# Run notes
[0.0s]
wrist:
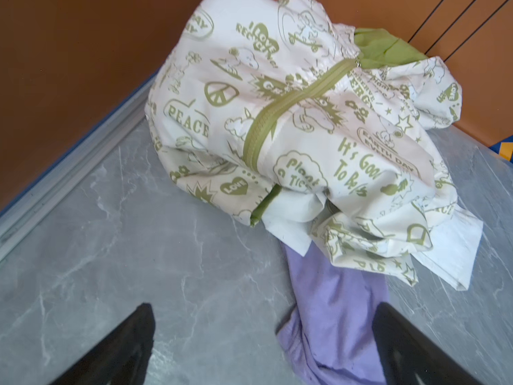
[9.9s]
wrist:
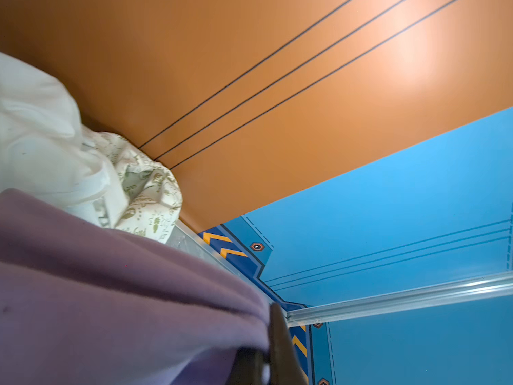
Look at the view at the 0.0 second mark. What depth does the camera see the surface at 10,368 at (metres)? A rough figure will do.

0.21 m

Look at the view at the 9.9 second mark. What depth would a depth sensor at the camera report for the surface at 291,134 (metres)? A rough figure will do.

0.45 m

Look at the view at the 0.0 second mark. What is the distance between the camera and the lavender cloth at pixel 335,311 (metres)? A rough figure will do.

0.25 m

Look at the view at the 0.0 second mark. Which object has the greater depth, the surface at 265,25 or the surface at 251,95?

The surface at 265,25

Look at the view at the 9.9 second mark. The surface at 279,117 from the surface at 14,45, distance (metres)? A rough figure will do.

0.47 m

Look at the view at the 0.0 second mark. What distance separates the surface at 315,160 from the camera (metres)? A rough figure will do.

0.18 m

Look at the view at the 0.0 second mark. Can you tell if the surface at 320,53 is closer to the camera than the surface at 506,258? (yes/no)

Yes

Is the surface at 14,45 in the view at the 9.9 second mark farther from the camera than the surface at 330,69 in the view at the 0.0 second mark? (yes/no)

Yes

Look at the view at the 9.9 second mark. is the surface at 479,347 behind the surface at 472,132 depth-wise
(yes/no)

Yes

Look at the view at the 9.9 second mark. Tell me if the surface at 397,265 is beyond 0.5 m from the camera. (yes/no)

Yes

